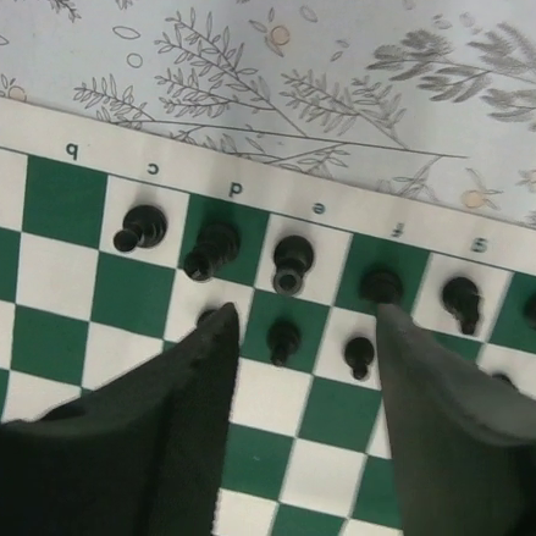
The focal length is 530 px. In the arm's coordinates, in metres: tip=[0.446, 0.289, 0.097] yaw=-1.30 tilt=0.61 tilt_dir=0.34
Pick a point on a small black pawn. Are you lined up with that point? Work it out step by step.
Small black pawn: pixel (143, 231)
Going straight down, the gripper lands at: (321, 237)
Offset right in the image ~ -0.075 m
Offset up in the image ~ 0.006 m
Image right, in the arm's axes = (cos(yaw), sin(yaw)) = (cos(-1.30), sin(-1.30)) = (0.267, -0.964)
Image up, in the arm's axes = (-sin(yaw), cos(yaw)) = (0.964, 0.267)
Move = offset right * image right + offset up * image up = -0.075 * (0.267, -0.964) + 0.006 * (0.964, 0.267) = (-0.014, 0.074) m
Goal = tip + move = (0.446, 0.289) + (-0.014, 0.074) = (0.432, 0.363) m
Length of the move = sqrt((-0.014)**2 + 0.074**2) = 0.075 m
Lined up (within 0.02 m)? 0.075 >= 0.02, so no
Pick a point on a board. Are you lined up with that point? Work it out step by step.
Board: pixel (42, 310)
Going straight down, the gripper lands at: (321, 237)
Offset right in the image ~ -0.135 m
Offset up in the image ~ -0.036 m
Image right, in the arm's axes = (cos(yaw), sin(yaw)) = (cos(-1.30), sin(-1.30)) = (0.267, -0.964)
Image up, in the arm's axes = (-sin(yaw), cos(yaw)) = (0.964, 0.267)
Move = offset right * image right + offset up * image up = -0.135 * (0.267, -0.964) + (-0.036) * (0.964, 0.267) = (-0.071, 0.121) m
Goal = tip + move = (0.446, 0.289) + (-0.071, 0.121) = (0.375, 0.410) m
Length of the move = sqrt((-0.071)**2 + 0.121**2) = 0.140 m
Lined up (within 0.02 m)? 0.140 >= 0.02, so no
